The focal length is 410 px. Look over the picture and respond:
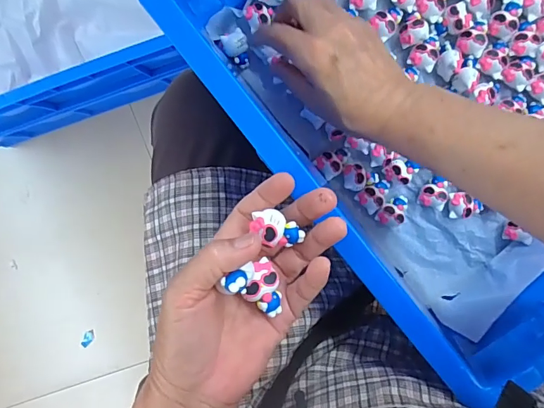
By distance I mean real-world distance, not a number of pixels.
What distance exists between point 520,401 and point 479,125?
0.18 metres

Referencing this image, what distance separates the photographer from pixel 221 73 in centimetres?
27.8

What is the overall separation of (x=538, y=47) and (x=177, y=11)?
328mm

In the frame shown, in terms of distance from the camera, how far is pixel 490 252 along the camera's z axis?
42.1 centimetres

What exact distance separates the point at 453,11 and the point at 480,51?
4.5cm

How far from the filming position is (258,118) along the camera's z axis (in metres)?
0.28

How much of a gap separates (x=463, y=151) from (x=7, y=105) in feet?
2.17

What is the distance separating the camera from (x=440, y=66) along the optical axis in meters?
0.39

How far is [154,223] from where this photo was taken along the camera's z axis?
0.38 m

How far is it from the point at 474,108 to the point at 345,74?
0.09 m

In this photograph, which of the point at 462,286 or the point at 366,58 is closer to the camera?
the point at 366,58

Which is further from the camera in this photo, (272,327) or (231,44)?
(231,44)

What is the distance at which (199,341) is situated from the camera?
23.5cm

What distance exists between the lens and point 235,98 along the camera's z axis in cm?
27.9

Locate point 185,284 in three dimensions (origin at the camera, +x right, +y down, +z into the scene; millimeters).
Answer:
(-47, 44, 227)

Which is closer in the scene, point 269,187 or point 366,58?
point 269,187

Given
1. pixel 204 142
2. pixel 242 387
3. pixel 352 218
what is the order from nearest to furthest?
pixel 242 387, pixel 204 142, pixel 352 218

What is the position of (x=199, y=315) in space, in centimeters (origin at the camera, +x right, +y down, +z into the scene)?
(-4.1, 6.3, 23.3)

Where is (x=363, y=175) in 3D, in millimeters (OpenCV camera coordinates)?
(89, -28, 402)

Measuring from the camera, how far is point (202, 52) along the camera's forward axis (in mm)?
277

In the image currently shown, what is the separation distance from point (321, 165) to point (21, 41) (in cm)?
59.4

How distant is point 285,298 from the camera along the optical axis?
27.0 centimetres

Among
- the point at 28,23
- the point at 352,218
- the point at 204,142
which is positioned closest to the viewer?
the point at 204,142
